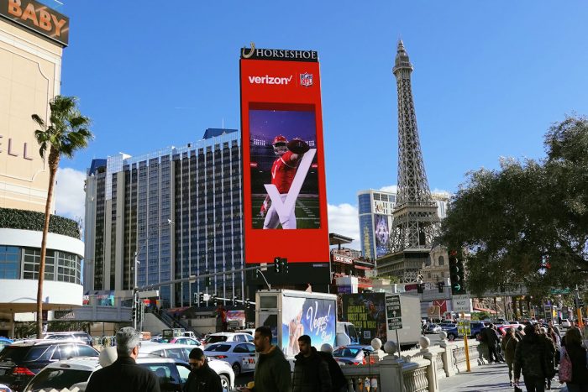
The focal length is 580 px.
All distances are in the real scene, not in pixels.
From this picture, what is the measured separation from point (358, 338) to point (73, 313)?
138ft

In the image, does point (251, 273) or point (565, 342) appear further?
point (251, 273)

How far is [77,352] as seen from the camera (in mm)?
17422

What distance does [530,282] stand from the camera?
1655cm

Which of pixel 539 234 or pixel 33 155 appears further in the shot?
pixel 33 155

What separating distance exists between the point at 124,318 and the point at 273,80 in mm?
36925

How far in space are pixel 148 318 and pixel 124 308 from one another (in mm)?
5609

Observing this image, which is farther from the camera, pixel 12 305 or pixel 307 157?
pixel 307 157

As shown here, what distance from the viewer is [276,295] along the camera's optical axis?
21.7 meters

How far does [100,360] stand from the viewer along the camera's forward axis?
657 cm

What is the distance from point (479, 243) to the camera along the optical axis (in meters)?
17.5

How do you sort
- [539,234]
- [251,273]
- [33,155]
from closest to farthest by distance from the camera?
[539,234] → [33,155] → [251,273]

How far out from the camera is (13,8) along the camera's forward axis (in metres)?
48.4

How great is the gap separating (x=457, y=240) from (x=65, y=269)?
3317 centimetres

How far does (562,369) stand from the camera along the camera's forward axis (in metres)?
9.94

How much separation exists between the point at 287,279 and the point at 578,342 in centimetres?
6433

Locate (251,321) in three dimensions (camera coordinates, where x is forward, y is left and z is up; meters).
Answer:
(68.69, 5.03, -14.83)

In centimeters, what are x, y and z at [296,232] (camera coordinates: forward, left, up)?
(7438, -38, -474)

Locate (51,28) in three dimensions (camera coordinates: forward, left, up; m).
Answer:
(51.28, 21.44, 14.79)

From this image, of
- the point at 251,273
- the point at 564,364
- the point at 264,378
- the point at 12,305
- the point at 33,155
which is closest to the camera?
the point at 264,378

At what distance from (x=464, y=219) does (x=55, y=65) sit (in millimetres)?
44941

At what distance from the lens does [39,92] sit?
163 ft

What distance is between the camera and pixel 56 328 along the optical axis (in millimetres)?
68000
